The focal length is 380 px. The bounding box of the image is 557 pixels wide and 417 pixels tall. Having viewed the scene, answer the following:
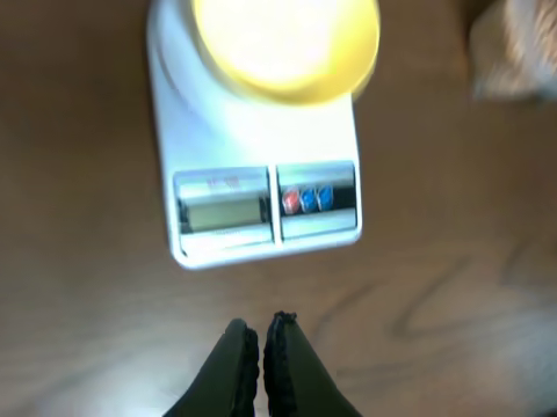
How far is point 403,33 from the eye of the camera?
35.5 centimetres

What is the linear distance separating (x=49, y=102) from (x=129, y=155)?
0.059 metres

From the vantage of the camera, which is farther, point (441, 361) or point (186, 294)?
point (441, 361)

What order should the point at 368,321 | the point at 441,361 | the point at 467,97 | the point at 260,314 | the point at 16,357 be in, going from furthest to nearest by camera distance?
1. the point at 467,97
2. the point at 441,361
3. the point at 368,321
4. the point at 260,314
5. the point at 16,357

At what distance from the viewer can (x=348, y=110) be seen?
0.299 metres

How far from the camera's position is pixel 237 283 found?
0.911 feet

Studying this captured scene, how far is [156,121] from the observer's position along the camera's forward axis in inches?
9.68

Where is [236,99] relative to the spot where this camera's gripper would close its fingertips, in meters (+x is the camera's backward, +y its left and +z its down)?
(-0.148, 0.023, -0.105)

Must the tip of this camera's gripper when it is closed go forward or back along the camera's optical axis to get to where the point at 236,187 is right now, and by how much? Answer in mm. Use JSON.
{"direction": "forward", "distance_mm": 167}

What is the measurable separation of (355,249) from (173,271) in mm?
150

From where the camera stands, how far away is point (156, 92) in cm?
24.6

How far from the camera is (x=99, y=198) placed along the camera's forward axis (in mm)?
245

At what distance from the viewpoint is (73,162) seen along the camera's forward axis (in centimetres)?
24.0

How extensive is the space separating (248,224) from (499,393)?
31.3 centimetres

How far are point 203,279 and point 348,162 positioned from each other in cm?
14.2

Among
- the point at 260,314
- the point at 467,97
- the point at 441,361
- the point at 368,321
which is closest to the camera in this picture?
the point at 260,314

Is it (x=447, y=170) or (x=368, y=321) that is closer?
(x=368, y=321)

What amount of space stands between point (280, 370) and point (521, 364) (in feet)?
1.384

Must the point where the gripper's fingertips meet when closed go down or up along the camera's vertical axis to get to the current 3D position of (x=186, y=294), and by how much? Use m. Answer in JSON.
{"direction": "down", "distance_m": 0.027}

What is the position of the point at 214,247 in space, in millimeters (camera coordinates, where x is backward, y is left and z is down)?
(-258, 44, 27)

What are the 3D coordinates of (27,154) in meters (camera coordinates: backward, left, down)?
(-0.230, 0.158, -0.034)

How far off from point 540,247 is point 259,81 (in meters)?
0.357

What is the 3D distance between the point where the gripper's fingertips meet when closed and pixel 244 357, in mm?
21

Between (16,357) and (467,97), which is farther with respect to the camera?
(467,97)

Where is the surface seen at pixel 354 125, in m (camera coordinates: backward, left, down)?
(-0.301, -0.060, -0.066)

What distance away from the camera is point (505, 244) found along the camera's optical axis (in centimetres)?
39.0

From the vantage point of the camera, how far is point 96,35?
0.821 feet
